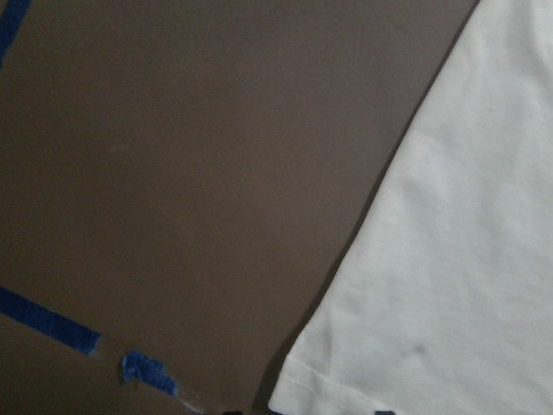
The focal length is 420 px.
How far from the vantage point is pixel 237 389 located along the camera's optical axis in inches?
6.55

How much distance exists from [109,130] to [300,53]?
0.281 ft

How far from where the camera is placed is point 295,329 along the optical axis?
0.17 m

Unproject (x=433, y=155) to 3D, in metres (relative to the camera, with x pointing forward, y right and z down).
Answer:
(0.167, 0.063, -0.021)

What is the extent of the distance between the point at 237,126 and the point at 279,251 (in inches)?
2.12

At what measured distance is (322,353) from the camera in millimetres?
165

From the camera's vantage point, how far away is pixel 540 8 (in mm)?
167

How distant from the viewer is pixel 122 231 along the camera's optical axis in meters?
0.17

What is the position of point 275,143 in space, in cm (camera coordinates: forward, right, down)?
(17.1, 0.0, -2.6)

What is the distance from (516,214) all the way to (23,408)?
214 millimetres

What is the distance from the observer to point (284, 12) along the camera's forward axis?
173 millimetres

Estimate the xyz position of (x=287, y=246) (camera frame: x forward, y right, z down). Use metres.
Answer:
(0.168, 0.004, 0.016)

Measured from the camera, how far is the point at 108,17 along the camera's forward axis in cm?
17.8

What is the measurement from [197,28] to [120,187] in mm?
74

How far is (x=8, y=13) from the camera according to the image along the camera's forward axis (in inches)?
7.10

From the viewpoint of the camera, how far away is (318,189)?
6.64 inches

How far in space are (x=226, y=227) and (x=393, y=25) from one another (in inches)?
4.21

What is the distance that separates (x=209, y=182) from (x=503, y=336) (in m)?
0.13
